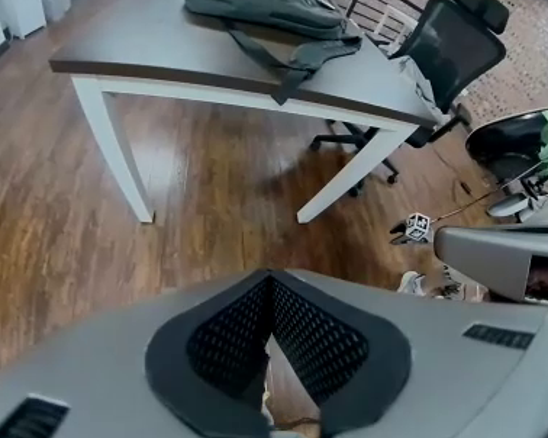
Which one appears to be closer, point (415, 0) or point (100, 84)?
point (100, 84)

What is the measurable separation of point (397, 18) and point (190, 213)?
12.690 feet

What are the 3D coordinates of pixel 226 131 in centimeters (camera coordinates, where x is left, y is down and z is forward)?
(27.1, -48.8, 114.4)

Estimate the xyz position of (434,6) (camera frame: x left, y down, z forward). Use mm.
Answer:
(-936, -1102, 673)

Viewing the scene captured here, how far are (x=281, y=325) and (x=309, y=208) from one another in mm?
887

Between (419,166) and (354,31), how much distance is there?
1.451 meters

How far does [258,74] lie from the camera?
28.8 cm

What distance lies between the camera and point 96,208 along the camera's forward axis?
2.615ft

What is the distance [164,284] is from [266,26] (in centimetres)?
91.6

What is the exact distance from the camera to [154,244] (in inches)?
33.17

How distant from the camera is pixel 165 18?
0.917 ft

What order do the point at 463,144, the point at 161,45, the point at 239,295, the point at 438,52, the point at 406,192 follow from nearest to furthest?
the point at 239,295 < the point at 161,45 < the point at 438,52 < the point at 406,192 < the point at 463,144

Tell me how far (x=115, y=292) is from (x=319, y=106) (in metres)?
0.927

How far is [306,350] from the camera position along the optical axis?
0.087m

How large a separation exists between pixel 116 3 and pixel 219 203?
2.726ft

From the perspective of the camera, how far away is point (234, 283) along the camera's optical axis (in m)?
0.098

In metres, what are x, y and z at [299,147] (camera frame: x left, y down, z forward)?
(-0.157, -0.432, 1.270)

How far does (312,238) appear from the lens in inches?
42.36

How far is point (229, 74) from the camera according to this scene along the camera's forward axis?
269 mm

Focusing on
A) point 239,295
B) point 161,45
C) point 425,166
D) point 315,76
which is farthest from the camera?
point 425,166

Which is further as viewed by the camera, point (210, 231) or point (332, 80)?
point (210, 231)

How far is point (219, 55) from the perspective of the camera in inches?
10.98

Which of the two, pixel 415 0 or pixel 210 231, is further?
pixel 415 0
